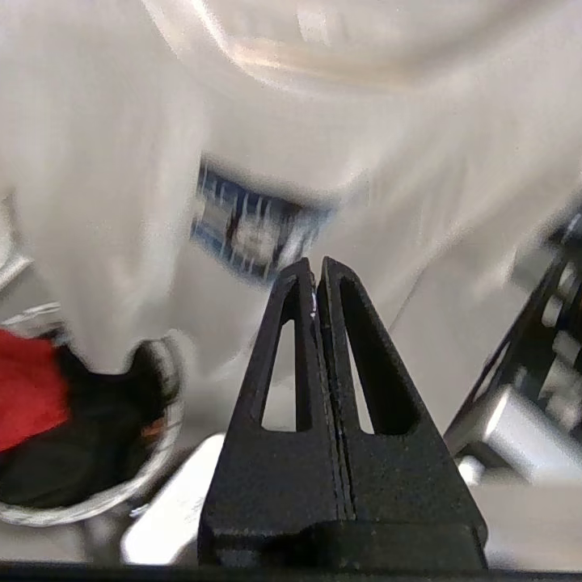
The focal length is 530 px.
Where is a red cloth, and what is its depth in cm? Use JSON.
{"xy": [10, 398], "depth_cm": 81.4}
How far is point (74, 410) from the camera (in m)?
0.876
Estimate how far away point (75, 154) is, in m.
0.405
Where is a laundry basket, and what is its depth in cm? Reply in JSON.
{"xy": [39, 322], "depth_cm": 94.0}
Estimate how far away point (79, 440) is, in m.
0.863
